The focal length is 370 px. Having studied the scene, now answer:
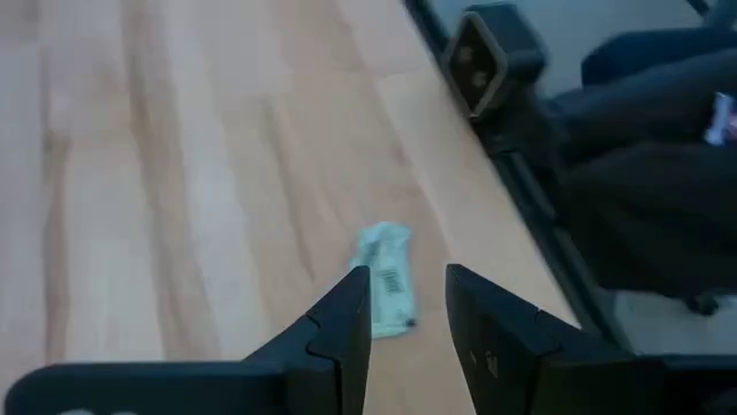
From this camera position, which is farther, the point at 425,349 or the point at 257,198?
the point at 257,198

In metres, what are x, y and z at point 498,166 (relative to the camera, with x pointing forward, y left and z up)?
(0.209, -0.071, 0.025)

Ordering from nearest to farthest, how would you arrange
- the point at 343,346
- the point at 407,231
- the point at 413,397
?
the point at 343,346 → the point at 413,397 → the point at 407,231

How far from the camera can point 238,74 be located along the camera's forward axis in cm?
23.1

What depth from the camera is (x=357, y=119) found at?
220mm

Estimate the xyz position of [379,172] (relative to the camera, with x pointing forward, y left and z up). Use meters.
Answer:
(0.205, -0.004, 0.021)

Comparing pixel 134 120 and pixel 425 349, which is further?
pixel 134 120

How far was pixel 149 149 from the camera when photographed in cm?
20.6

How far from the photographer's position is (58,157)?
0.660 feet

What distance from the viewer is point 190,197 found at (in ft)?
0.637

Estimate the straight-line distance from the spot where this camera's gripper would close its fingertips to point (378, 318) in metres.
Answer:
0.068

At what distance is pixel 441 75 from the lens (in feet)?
0.777

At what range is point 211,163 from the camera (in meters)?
0.203

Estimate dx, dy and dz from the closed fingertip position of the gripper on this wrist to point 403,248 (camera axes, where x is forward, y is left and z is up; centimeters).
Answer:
(7.6, -0.6, 0.1)

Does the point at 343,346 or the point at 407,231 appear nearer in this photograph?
the point at 343,346

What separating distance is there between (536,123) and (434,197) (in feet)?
0.201

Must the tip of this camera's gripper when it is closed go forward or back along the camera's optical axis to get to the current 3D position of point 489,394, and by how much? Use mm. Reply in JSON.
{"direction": "back", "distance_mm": 32}

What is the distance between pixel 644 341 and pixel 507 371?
156 mm

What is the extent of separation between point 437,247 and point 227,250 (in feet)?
0.341

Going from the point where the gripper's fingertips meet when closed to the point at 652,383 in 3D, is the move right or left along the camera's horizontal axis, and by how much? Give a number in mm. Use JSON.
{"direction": "right", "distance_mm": 18}

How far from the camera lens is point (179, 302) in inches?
6.74

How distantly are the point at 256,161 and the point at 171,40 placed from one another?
0.373 feet

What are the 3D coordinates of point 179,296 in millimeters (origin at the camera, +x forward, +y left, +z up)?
(172, 90, -40)

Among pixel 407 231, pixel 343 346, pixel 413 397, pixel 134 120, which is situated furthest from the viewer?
pixel 134 120

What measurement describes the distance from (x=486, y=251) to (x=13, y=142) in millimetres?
263

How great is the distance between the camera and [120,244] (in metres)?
0.182

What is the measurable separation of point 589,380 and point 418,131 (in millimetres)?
183
